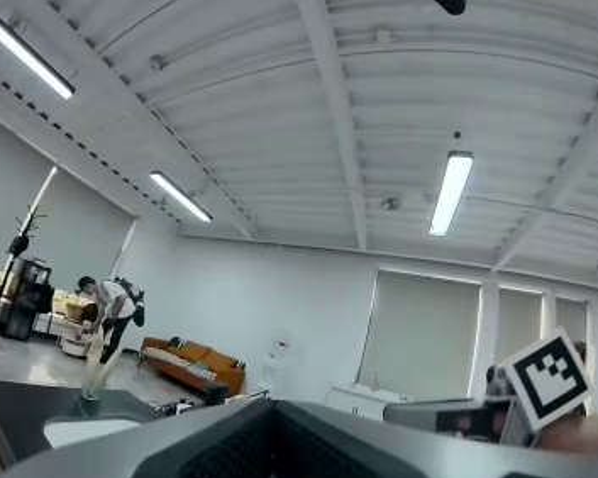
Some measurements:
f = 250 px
Question: So how much further back is the surface at (x=344, y=392) than the surface at (x=192, y=90), then?
(A) 1.12 metres (B) 0.55 metres (C) 4.55 metres (D) 2.25 metres
Answer: B

Question: So how much further back is the surface at (x=212, y=233) than the surface at (x=315, y=263), then?
(A) 0.71 metres (B) 0.35 metres (C) 1.46 metres
Answer: A

Question: So how much further back is the surface at (x=158, y=358) than the surface at (x=434, y=95), then?
(A) 3.10 metres (B) 1.62 metres
Answer: B

Question: How far from the camera would you say the surface at (x=429, y=283) is?
(A) 7.15 metres (B) 3.61 metres (C) 14.16 metres
Answer: B

Question: Taking depth into account, what's the distance between the surface at (x=429, y=283) and the surface at (x=192, y=90)?
(A) 3.82 metres (B) 11.00 metres (C) 5.43 metres (D) 7.73 metres
Answer: A

